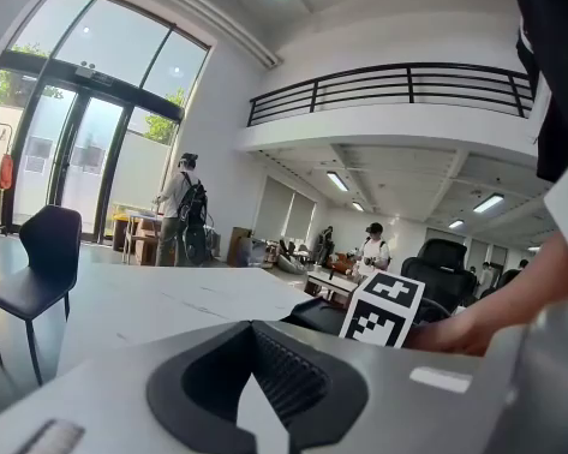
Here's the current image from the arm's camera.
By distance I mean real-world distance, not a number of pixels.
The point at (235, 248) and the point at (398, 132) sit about 3.80 m from each other.
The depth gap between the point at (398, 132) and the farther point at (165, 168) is 0.82 m.
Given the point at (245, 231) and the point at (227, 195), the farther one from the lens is the point at (245, 231).
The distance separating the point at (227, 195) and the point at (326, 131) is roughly 2.37 m.
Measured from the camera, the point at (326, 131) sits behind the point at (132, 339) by 2.35 m.
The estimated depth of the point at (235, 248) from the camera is 4.23 m.
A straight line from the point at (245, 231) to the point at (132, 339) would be 4.31 m long.
